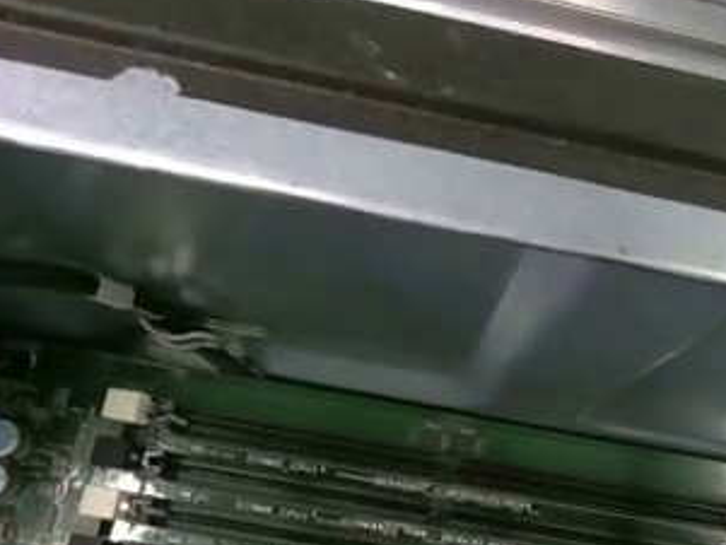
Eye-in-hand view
Is the spot at (126, 256) more remote from the camera than the spot at (78, 452)?
(1) Yes
(2) No
2
What is the depth value of the spot at (182, 157)?
(1) 81 millimeters
(2) 42 millimeters
1
Is the spot at (688, 131) nearer than 200 millimeters to the camera or not?
(1) Yes
(2) No
1
In terms of distance to the camera, which is greater: the spot at (348, 488) or the spot at (365, 179)?
(1) the spot at (348, 488)
(2) the spot at (365, 179)
1
